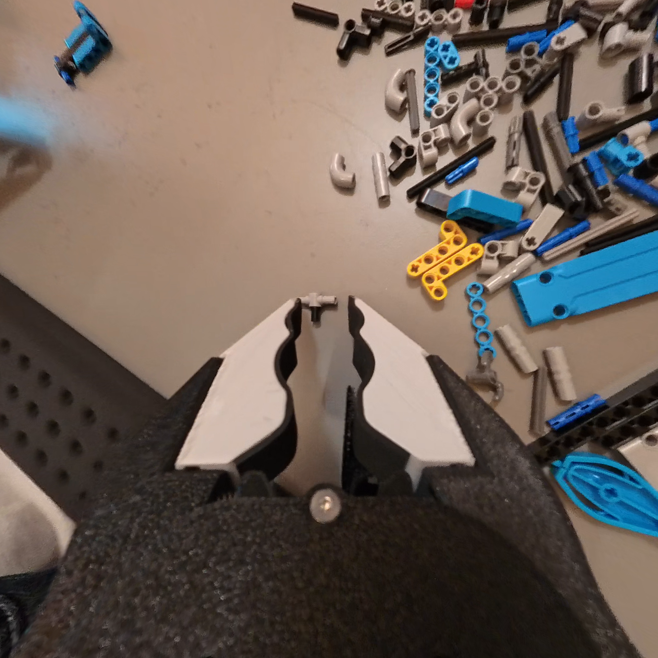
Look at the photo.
Query: Is the surface at (x=246, y=446) at less than 30 mm from the camera?
(A) Yes (B) No
Result: (B)
Query: Tell me the distance between the surface at (x=12, y=25) and the surface at (x=247, y=166).
(A) 1694 mm (B) 263 mm (C) 911 mm (D) 490 mm
Result: (B)
Query: Work out how far the surface at (x=181, y=27) is from the camera's viewpoint.
(A) 188 mm (B) 376 mm (C) 93 mm
Result: (A)
Query: From where this photo was taken, how far away is the surface at (x=283, y=74)?
(A) 79 mm (B) 169 mm
Result: (B)
Query: From where this photo was taken, how far away is the surface at (x=12, y=25)?
(A) 108 mm (B) 228 mm
Result: (B)
Query: How far off is the surface at (x=383, y=201) from whoever took this picture?
(A) 153 mm (B) 259 mm (C) 441 mm
Result: (A)
Query: Not the pixel distance, the real one: how far is the surface at (x=317, y=299) from the surface at (x=246, y=446)?
(A) 58 mm (B) 99 mm
Result: (B)
Query: Estimate how far from the lens the surface at (x=317, y=299) is.
(A) 40 mm (B) 78 mm (C) 153 mm (D) 300 mm
Result: (C)
